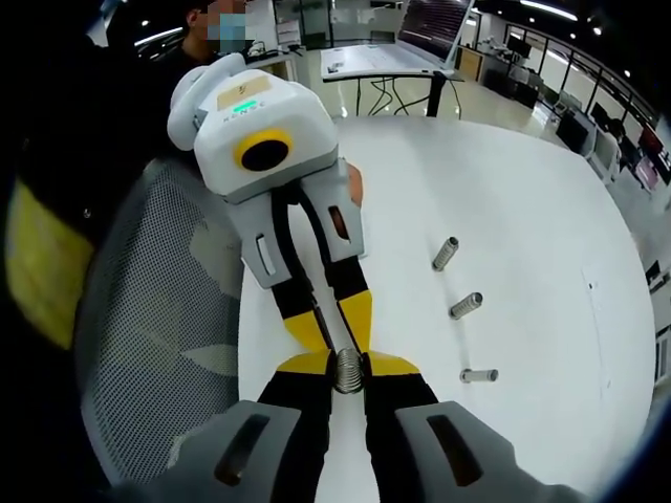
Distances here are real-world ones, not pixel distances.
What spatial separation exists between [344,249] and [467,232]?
0.230 meters

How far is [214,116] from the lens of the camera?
0.069 m

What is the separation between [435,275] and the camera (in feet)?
0.833

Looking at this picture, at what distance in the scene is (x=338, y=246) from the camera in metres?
0.136

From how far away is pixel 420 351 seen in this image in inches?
8.35

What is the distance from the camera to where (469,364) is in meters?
0.198

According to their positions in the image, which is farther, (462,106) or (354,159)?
(462,106)

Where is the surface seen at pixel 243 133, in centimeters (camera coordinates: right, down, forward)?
(-4.1, -5.0, 7.4)

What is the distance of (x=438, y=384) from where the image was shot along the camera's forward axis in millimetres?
192

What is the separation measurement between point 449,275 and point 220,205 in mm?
320

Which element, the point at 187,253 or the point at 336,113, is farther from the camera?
the point at 336,113

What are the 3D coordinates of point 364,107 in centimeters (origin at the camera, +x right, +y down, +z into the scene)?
(21.4, -156.3, 194.6)

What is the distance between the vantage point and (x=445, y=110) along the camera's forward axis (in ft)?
6.521

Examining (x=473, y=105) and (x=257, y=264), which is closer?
(x=257, y=264)

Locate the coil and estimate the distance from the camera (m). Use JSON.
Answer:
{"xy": [348, 371], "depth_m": 0.109}

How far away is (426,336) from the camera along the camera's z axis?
22.0 cm

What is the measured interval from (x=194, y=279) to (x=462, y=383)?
32.9 centimetres

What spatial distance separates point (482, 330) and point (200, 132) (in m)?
0.302
